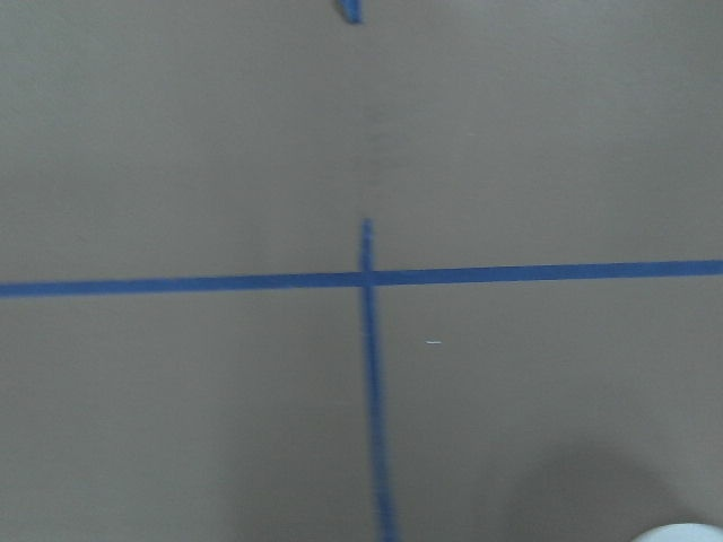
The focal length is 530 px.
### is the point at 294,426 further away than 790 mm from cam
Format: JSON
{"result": false}

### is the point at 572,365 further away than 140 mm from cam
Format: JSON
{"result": true}

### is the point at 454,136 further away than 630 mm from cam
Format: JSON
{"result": false}

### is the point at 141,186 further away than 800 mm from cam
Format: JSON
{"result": false}

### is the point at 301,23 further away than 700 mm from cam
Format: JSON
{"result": false}

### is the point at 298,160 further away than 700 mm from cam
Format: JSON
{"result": false}

